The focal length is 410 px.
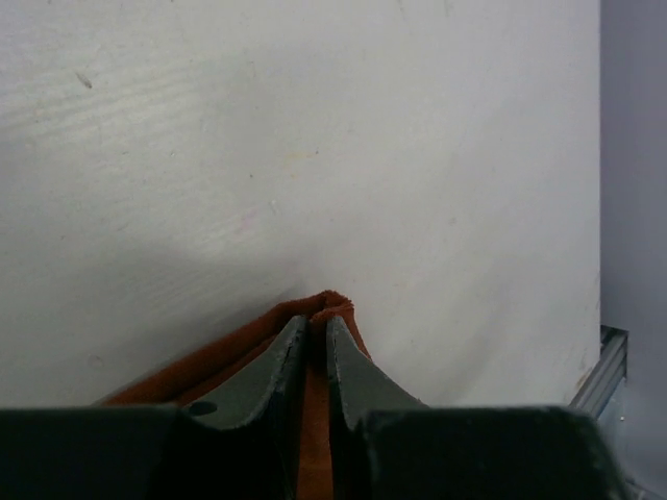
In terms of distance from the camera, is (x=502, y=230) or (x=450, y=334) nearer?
(x=450, y=334)

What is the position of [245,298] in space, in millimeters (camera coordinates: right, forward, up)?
(-41, 176, -19)

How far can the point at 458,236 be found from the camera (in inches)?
10.61

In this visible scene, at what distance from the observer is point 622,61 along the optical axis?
15.91 inches

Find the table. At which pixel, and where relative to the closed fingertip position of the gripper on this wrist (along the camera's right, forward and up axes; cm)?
(313, 135), offset (-0.4, 3.7, 7.8)

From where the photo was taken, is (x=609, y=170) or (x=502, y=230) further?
(x=609, y=170)

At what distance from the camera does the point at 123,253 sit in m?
0.142

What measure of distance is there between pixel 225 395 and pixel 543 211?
0.336m

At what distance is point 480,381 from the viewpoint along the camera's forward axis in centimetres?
32.1

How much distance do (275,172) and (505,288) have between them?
8.90 inches

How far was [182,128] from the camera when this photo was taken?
149 mm

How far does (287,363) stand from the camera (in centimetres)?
11.9

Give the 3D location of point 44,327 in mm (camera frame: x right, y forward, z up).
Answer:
(-96, 131, -24)

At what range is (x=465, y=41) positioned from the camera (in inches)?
9.59

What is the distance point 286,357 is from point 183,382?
64mm

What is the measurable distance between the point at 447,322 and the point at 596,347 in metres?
0.329

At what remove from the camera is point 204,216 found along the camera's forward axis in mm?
159

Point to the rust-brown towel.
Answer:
[235,349]

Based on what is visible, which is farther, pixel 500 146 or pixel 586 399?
pixel 586 399
